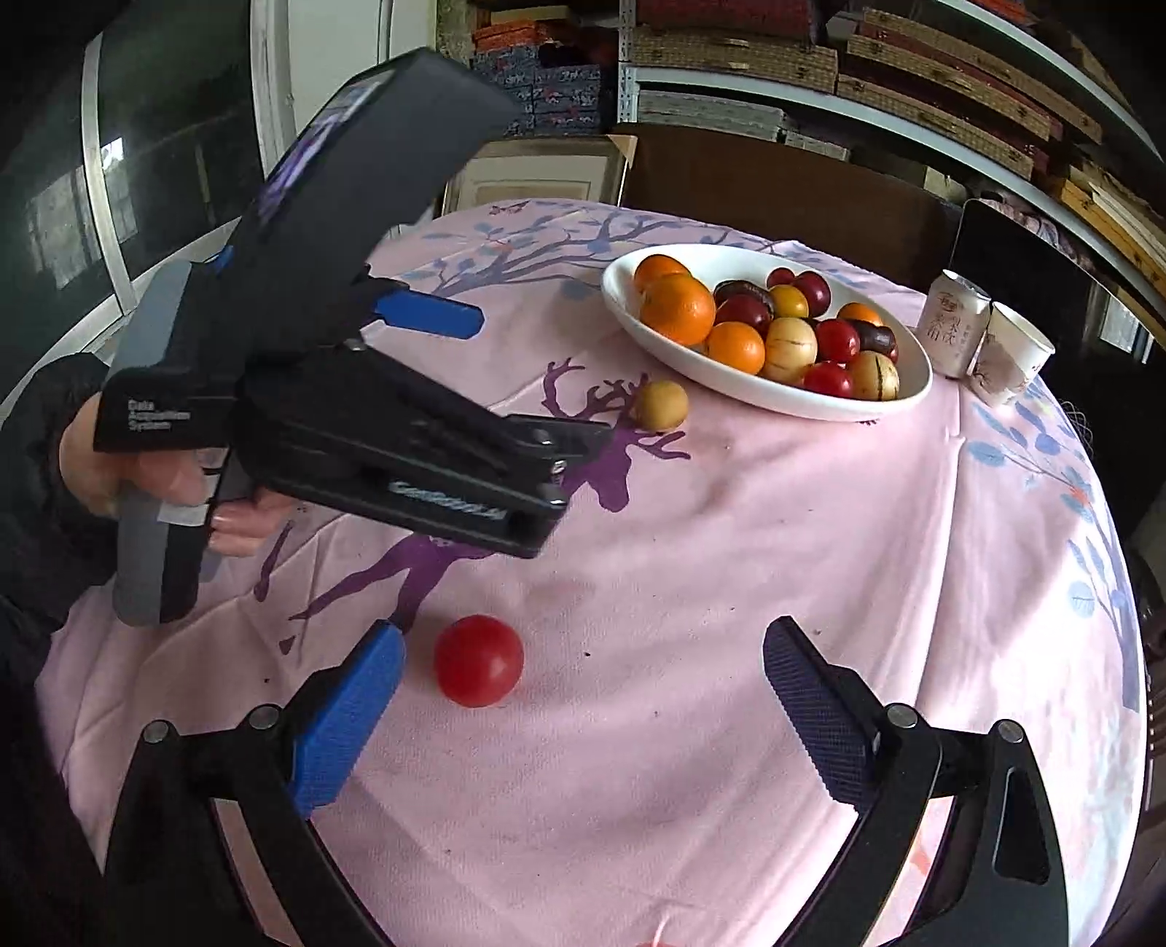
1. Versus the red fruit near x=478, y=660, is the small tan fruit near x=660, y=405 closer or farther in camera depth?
farther
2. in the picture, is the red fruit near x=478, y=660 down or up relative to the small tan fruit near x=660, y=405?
down
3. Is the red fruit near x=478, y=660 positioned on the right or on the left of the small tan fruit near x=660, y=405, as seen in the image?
left
